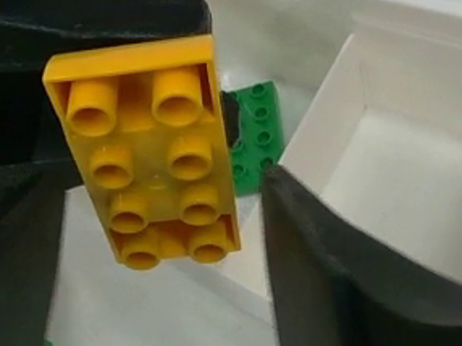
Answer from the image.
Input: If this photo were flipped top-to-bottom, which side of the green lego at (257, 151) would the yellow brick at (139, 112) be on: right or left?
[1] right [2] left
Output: [2] left
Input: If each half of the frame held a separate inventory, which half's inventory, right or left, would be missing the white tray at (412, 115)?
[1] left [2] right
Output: [1] left
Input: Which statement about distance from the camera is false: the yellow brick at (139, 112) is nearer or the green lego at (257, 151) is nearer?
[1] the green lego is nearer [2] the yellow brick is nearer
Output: [1] the green lego is nearer
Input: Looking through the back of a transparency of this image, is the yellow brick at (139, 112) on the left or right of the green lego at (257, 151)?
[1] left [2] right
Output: [2] right
